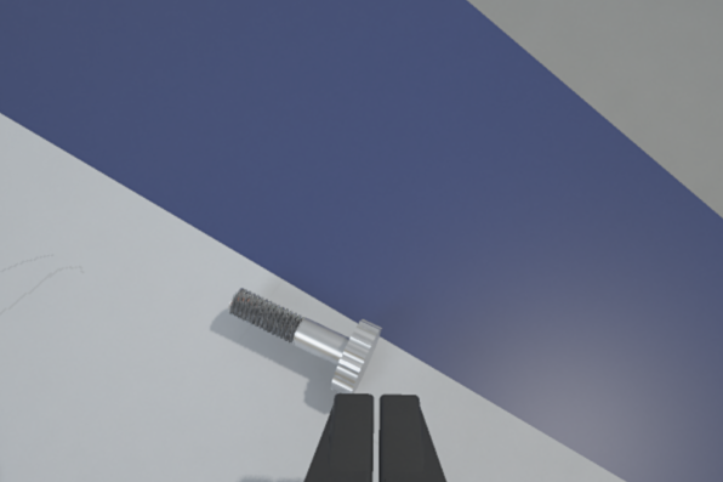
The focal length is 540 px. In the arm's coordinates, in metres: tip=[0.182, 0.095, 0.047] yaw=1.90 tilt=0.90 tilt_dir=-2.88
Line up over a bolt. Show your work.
Bolt: pixel (312, 336)
Where the gripper would land, going straight down: (363, 461)
Error right in the image ≈ -0.014 m
Error up in the image ≈ 0.026 m
Image right, in the arm's axes = (cos(yaw), sin(yaw)) = (cos(1.90), sin(1.90)) = (-0.323, 0.946)
Image up, in the arm's axes = (-sin(yaw), cos(yaw)) = (-0.946, -0.323)
Move = error right * image right + error up * image up = -0.014 * (-0.323, 0.946) + 0.026 * (-0.946, -0.323) = (-0.020, -0.022) m
New position = tip + move = (0.182, 0.095) + (-0.020, -0.022) = (0.162, 0.073) m
Distance to move = sqrt((-0.020)^2 + (-0.022)^2) = 0.030 m
Lined up already (within 0.02 m)? 0.030 >= 0.02, so no
